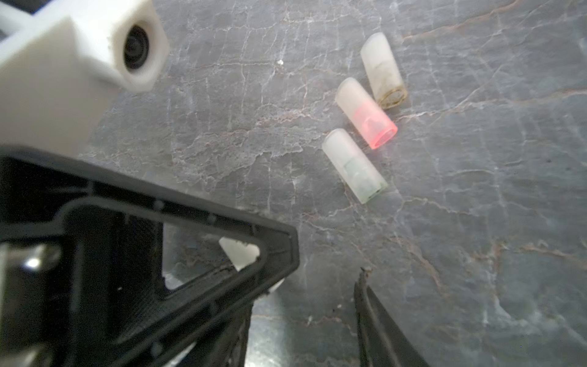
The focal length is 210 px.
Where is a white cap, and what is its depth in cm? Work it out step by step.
Pixel: (355, 168)
Edges: (329, 134), (375, 194)
Apparent size = sqrt((375 - 329)^2 + (194 - 134)^2) = 76 px
Actual size: about 3.6 cm
Distance = focal length * actual size / apparent size = 210 * 3.6 / 76 = 9.9 cm
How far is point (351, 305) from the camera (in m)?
0.098
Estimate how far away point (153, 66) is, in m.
0.100
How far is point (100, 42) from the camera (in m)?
0.075
